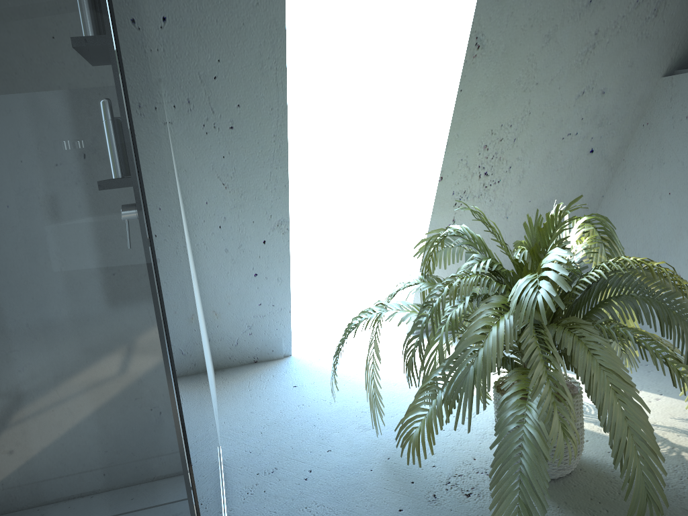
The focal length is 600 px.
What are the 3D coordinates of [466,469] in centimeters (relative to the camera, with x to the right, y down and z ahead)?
(41, 70, 197)

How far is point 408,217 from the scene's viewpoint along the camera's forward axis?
120 inches

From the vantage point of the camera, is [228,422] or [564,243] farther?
[228,422]

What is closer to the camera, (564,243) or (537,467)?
(537,467)

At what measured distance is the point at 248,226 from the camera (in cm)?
251

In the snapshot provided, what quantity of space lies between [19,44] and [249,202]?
67.4 inches

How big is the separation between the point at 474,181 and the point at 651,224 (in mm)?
828

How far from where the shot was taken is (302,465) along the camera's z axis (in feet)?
6.94

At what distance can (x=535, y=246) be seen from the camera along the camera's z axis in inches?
66.8

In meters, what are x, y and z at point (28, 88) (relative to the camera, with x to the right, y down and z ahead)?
(-0.38, -0.20, 0.71)

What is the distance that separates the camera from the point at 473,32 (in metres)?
2.12

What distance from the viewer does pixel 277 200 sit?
245 centimetres

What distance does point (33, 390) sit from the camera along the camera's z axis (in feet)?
2.40

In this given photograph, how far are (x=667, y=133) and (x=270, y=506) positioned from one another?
2.17 metres

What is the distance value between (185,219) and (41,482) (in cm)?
160

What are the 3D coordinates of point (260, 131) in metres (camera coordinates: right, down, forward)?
(-0.31, -0.47, 2.19)

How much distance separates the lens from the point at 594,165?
2796 millimetres

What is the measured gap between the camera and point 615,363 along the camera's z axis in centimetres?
150

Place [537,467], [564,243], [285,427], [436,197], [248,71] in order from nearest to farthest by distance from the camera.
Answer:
[537,467], [564,243], [248,71], [285,427], [436,197]

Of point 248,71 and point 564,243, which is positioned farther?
point 248,71

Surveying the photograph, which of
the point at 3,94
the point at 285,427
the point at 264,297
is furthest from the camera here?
the point at 264,297

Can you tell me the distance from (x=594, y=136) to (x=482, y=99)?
66 cm

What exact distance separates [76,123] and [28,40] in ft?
0.35
